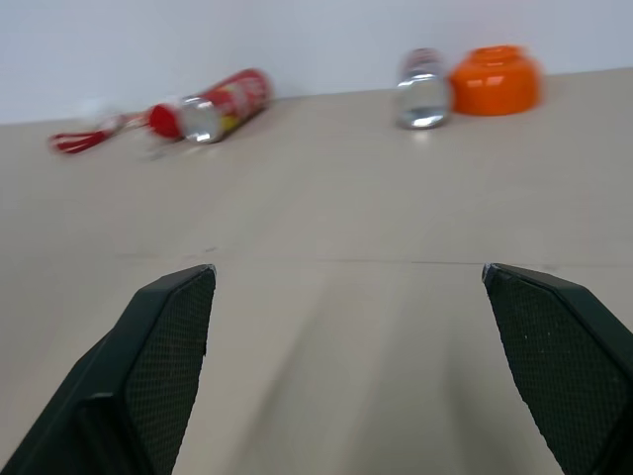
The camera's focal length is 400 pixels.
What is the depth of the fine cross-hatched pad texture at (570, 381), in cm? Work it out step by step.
Physical size ≈ 3.4 cm
Opposite edges: (512, 277), (607, 447)
Apparent size = √((607 - 512)² + (447 - 277)²) = 195 px
Depth = focal length × physical size / apparent size = 400 × 3.4 / 195 = 7.0 cm
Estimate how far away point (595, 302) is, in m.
0.07
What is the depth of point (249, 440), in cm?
15.1
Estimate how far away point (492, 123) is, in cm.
38.2
